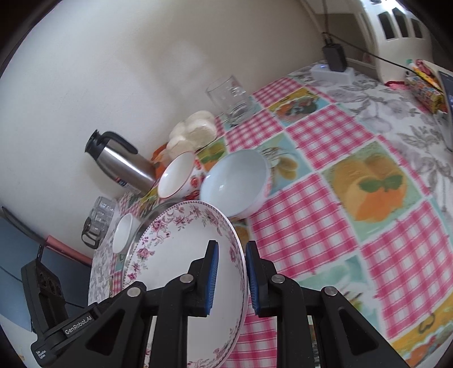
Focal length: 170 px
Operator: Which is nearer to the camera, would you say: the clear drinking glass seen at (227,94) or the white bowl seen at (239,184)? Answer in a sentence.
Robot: Checking the clear drinking glass seen at (227,94) against the white bowl seen at (239,184), the one with less depth is the white bowl.
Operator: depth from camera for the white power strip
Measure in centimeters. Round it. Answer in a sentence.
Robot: From the viewpoint of this photo, the white power strip is 30 cm away.
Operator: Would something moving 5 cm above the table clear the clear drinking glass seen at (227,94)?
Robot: Nope.
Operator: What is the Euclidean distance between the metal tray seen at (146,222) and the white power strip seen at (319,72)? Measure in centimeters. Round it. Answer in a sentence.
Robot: Going straight from the metal tray seen at (146,222) to the white power strip seen at (319,72) covers 54 cm.
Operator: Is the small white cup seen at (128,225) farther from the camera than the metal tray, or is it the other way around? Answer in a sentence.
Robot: Of the small white cup seen at (128,225) and the metal tray, the one with the larger depth is the small white cup.
